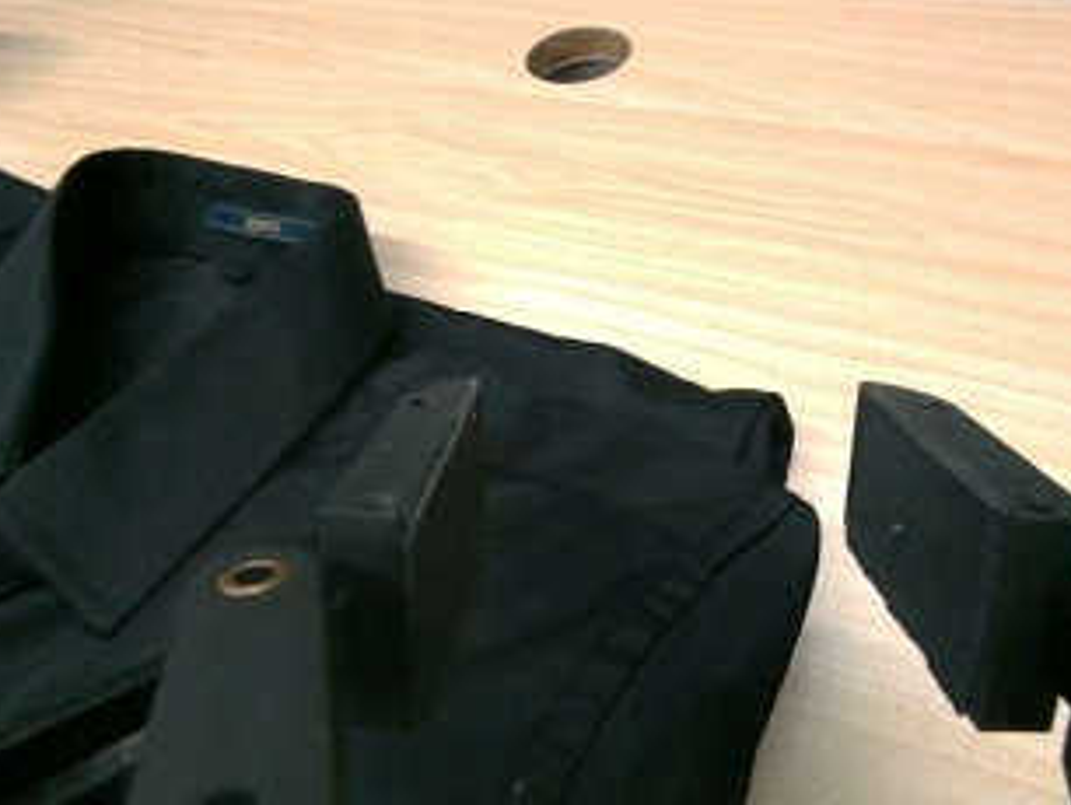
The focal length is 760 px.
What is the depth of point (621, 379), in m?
0.218
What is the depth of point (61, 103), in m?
0.389
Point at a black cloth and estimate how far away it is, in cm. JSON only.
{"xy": [197, 358], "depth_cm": 20.8}
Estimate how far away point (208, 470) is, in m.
0.208
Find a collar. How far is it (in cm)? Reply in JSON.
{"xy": [103, 477], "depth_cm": 19.7}
